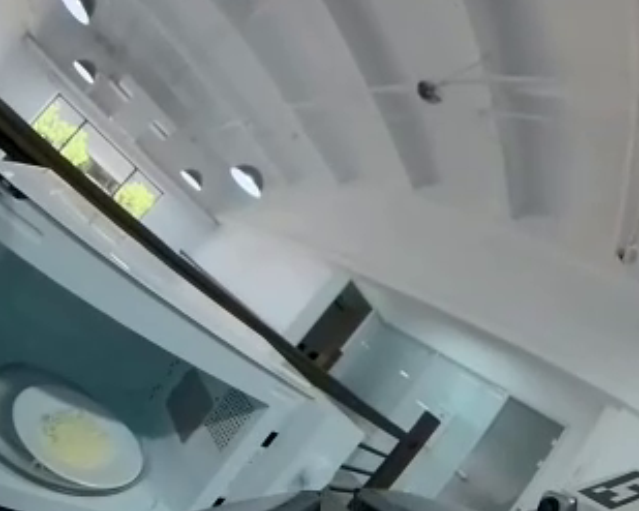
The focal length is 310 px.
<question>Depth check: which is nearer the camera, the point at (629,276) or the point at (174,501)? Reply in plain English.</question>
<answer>The point at (174,501) sits closer.</answer>
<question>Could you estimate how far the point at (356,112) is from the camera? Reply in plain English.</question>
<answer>About 3.7 m.</answer>
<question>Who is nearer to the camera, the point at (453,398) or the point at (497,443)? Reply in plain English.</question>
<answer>It looks like the point at (497,443) is nearer.</answer>
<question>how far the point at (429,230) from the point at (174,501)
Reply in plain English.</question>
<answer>I'd say 3.7 m.</answer>
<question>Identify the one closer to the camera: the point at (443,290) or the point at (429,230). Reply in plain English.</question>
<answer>Closer: the point at (443,290)</answer>
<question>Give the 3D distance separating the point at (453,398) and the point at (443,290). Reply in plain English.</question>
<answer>1.9 m</answer>
